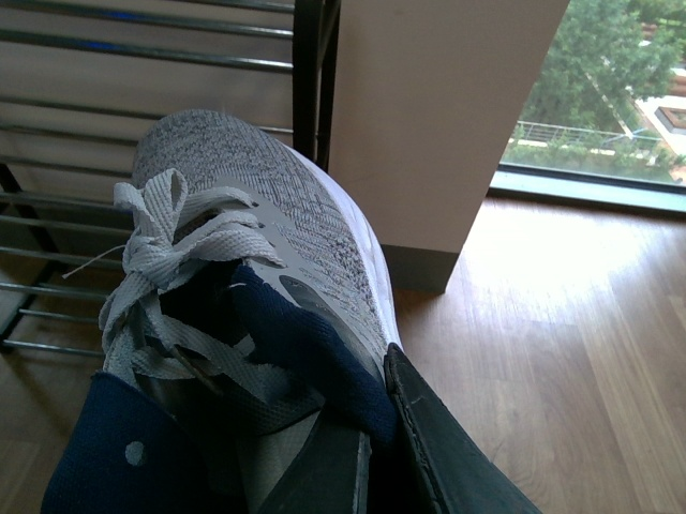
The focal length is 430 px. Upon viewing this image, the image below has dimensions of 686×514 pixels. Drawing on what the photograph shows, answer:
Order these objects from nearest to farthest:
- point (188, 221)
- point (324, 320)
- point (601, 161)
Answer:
point (324, 320), point (188, 221), point (601, 161)

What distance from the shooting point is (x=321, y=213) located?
0.145 m

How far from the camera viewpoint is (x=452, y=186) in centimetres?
60.3

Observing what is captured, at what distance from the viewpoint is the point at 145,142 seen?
0.198m

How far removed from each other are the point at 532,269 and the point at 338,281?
877mm

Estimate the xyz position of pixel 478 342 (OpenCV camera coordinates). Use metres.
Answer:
(0.242, 0.143, 0.761)

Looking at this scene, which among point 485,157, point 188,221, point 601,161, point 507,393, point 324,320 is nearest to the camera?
point 324,320

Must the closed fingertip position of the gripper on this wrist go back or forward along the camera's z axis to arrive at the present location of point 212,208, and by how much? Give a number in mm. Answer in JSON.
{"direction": "forward", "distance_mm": 34}

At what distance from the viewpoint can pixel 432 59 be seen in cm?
46.6

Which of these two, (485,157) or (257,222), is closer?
(257,222)

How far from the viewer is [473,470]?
6.2 centimetres

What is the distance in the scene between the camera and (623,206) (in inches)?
41.27

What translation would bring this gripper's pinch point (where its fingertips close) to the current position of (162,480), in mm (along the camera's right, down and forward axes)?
(-52, 31, 3)

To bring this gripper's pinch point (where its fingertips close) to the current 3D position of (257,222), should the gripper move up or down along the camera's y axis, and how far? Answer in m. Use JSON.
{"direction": "up", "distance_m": 0.035}

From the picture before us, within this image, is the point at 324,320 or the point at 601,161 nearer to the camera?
the point at 324,320

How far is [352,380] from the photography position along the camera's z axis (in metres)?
0.073

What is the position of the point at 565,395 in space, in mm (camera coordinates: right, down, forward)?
(371, 224, 708)

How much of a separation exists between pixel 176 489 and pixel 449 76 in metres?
0.489

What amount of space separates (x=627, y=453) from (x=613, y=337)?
226 mm

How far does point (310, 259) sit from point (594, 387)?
0.776 meters

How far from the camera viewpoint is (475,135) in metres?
0.538

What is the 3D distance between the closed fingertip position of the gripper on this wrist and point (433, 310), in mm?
720

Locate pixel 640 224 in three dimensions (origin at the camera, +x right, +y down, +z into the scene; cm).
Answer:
(73.8, -9.4, 105.1)

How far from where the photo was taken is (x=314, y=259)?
12.3cm

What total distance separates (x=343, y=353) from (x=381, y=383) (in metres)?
0.011

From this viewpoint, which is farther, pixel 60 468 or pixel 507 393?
pixel 507 393

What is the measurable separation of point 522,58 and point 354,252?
0.440 m
